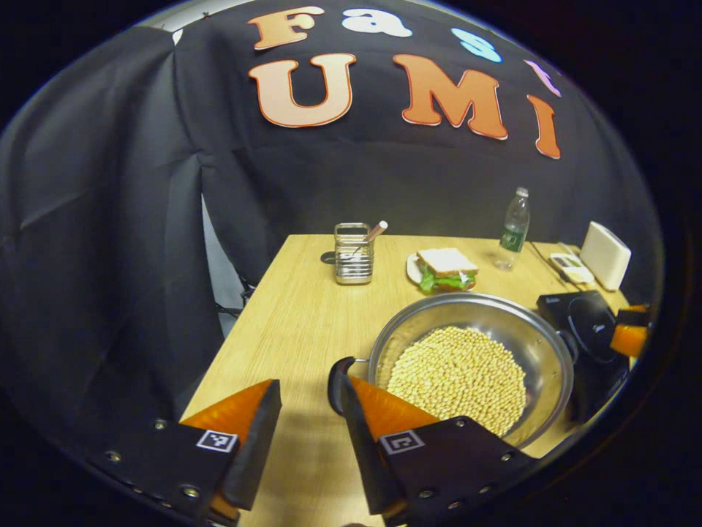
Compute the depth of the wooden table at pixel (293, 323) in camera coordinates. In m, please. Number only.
0.34
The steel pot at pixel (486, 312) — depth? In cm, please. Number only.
30
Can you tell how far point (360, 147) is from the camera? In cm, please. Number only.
59
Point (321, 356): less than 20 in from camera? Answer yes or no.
yes
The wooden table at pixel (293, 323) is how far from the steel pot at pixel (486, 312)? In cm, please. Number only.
30
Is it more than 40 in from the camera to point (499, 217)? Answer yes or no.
no
